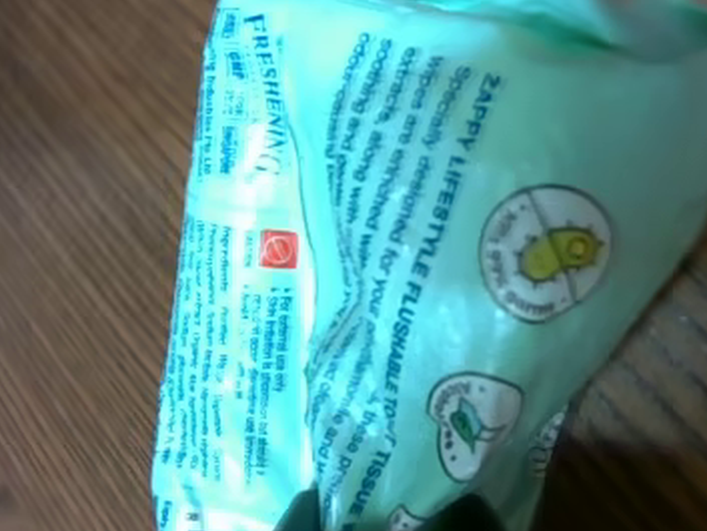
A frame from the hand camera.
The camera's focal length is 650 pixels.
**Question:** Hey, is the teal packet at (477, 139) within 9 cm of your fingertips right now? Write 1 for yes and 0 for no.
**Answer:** 1

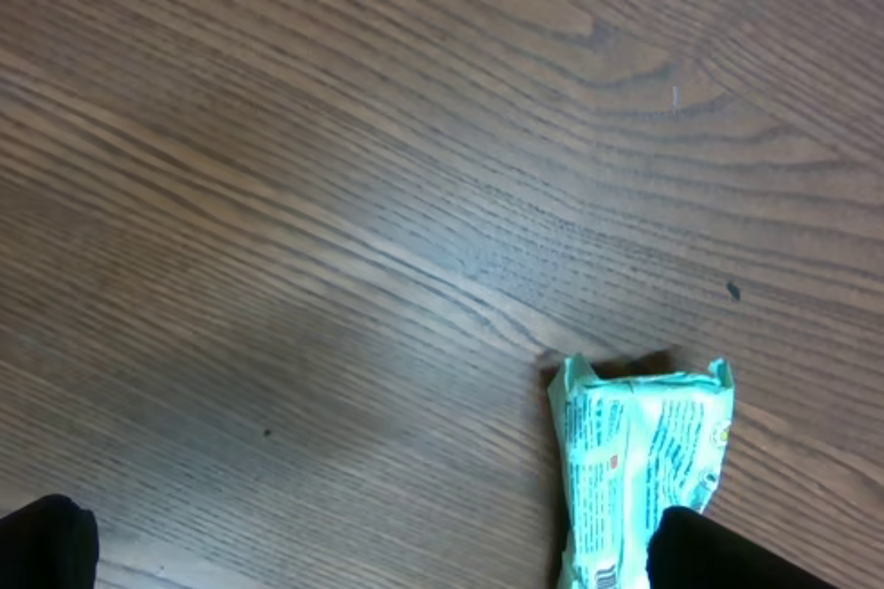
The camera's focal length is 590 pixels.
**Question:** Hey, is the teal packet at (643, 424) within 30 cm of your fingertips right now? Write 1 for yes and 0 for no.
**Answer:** 1

